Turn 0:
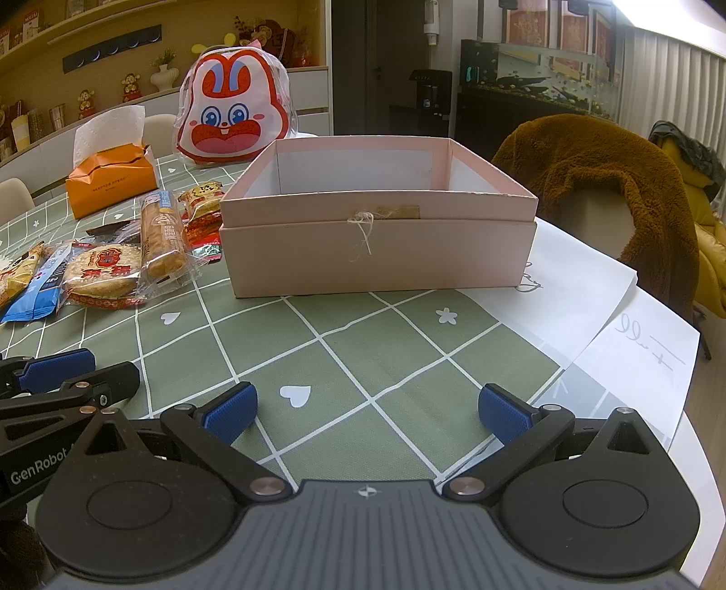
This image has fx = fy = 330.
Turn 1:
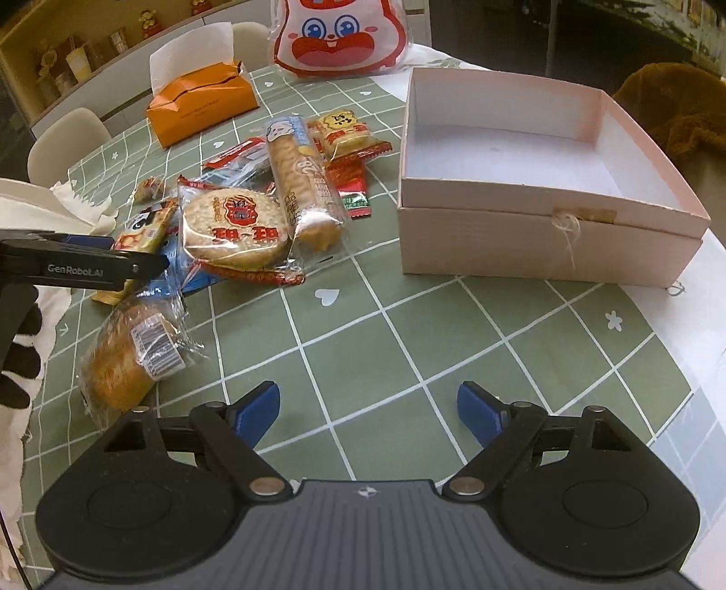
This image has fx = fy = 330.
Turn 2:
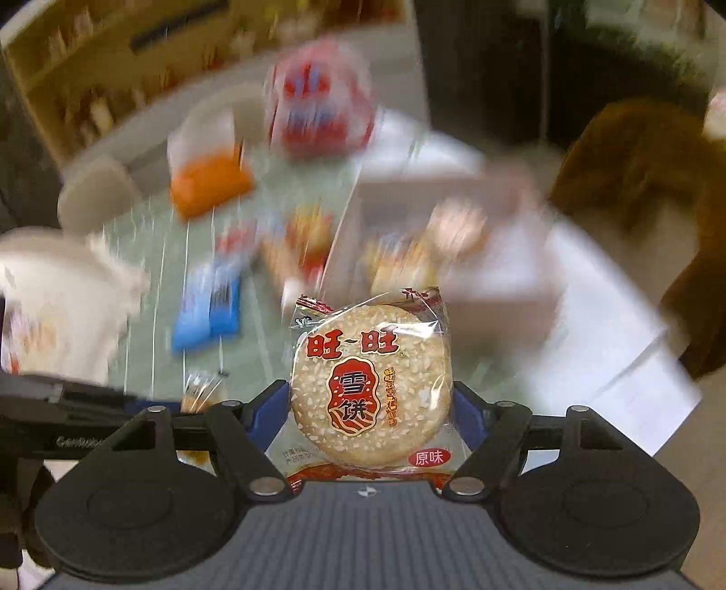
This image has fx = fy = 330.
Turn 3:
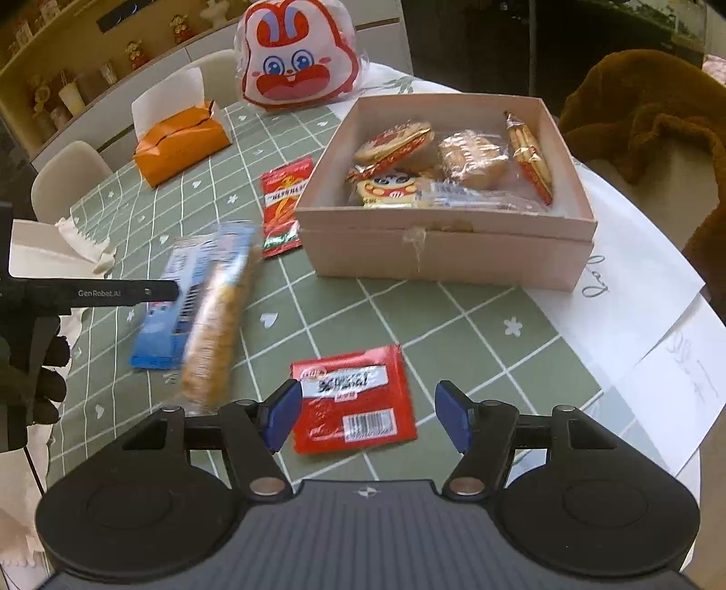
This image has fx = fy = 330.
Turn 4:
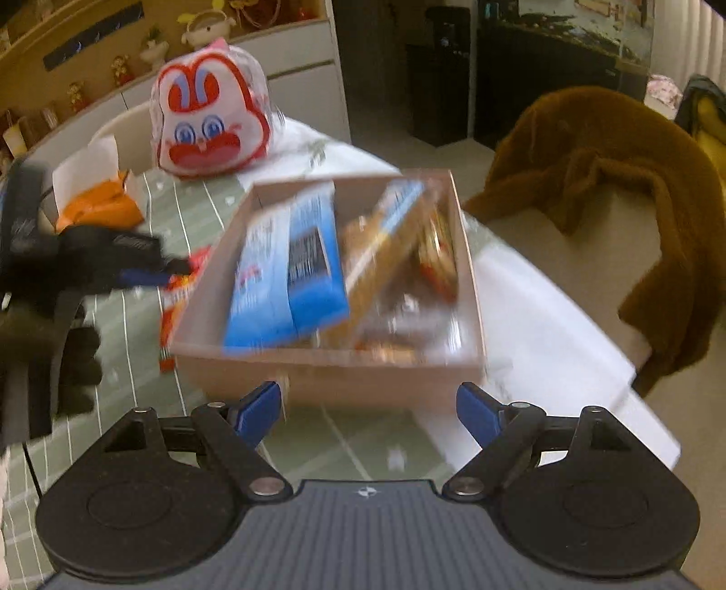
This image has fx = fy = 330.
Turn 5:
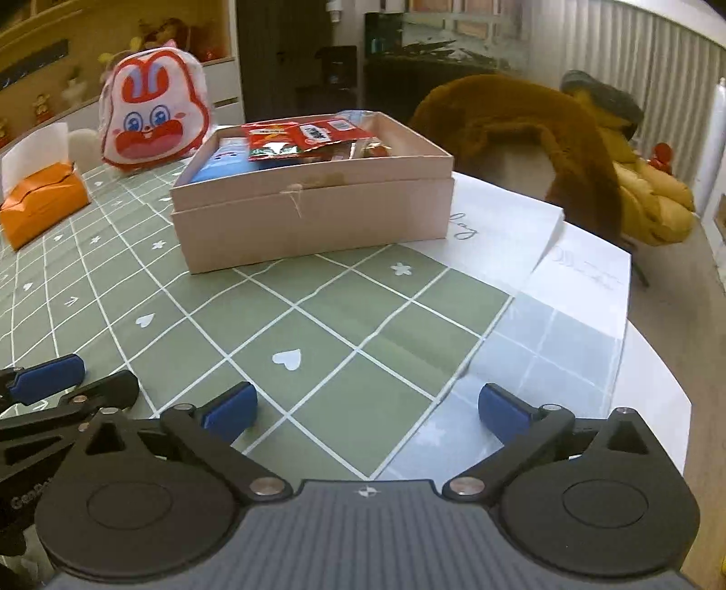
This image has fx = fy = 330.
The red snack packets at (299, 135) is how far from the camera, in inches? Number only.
10.3
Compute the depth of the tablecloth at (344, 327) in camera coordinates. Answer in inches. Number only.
7.3
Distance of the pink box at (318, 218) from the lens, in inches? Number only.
8.7
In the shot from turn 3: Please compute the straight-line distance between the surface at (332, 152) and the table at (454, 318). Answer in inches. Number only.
6.6
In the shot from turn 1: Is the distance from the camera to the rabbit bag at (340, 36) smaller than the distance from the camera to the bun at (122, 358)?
no
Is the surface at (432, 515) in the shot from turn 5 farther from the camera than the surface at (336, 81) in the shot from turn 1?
no
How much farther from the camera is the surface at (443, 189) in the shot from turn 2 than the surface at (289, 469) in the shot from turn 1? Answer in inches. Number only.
9.3
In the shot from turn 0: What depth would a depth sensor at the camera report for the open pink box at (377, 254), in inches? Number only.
8.1
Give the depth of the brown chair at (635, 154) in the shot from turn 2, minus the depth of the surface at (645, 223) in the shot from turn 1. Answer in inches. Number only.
11.7
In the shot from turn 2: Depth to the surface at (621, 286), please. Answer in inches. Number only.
11.1
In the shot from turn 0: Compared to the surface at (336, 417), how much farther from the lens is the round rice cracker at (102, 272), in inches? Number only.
2.3
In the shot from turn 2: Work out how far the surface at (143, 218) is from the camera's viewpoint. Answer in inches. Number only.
23.2
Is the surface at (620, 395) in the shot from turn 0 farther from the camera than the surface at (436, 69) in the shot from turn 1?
no
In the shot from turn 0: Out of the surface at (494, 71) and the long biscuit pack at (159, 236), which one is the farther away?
surface at (494, 71)
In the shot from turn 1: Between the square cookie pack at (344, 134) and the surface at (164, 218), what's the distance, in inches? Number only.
6.4
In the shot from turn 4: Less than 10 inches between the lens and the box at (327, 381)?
yes
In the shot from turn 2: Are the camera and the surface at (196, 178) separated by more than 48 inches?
no
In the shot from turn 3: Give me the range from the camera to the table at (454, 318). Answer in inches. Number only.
8.7
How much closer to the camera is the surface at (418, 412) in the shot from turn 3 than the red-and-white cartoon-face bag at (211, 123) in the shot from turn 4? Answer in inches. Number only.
8.3
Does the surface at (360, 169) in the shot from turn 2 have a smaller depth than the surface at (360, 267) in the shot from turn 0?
no
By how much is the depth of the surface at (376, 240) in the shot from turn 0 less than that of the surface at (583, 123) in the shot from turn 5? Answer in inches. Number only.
9.9
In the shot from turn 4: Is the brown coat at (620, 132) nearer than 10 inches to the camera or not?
no
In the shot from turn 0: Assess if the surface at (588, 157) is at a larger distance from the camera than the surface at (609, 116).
no
